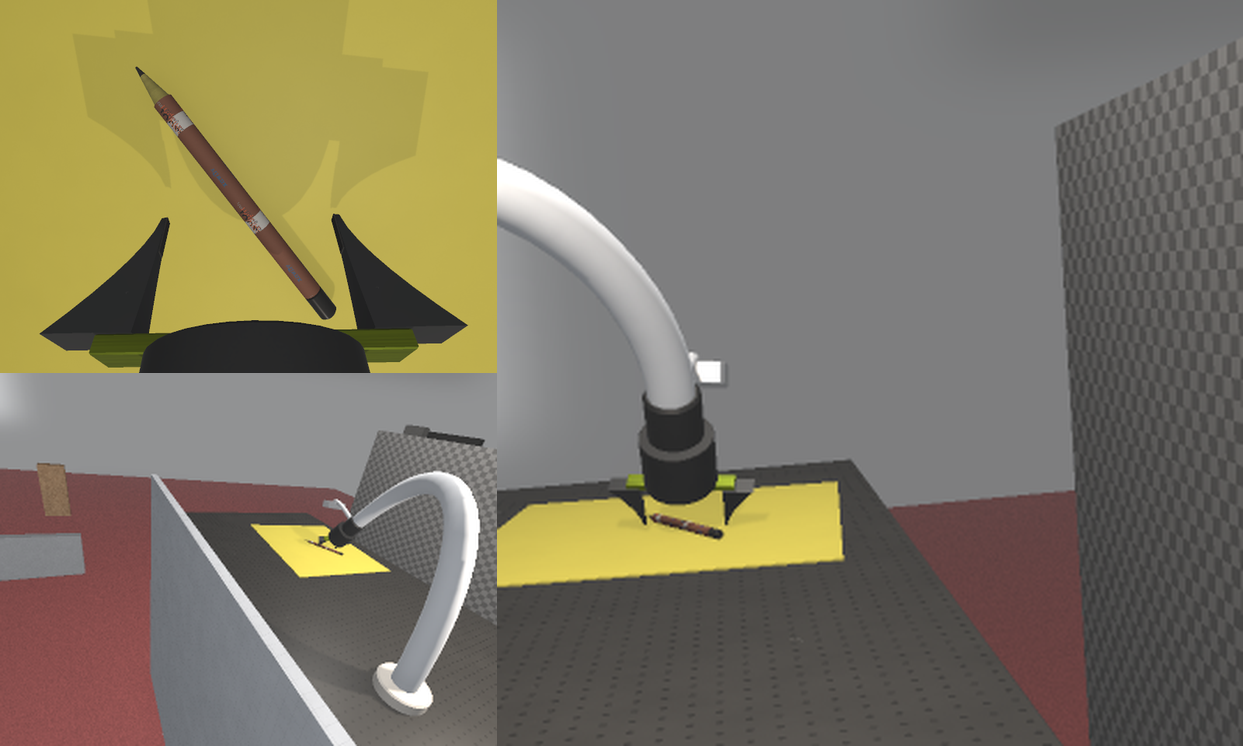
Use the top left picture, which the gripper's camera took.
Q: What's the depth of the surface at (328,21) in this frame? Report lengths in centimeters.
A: 12.2 centimeters
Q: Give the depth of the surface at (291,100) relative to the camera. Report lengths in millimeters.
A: 129 millimeters
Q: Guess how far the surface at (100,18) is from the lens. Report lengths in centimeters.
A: 12.9 centimeters
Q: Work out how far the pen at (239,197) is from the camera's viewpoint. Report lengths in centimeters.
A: 13.1 centimeters
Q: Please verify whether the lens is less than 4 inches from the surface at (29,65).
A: No
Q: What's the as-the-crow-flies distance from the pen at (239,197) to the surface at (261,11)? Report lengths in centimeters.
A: 8.2 centimeters
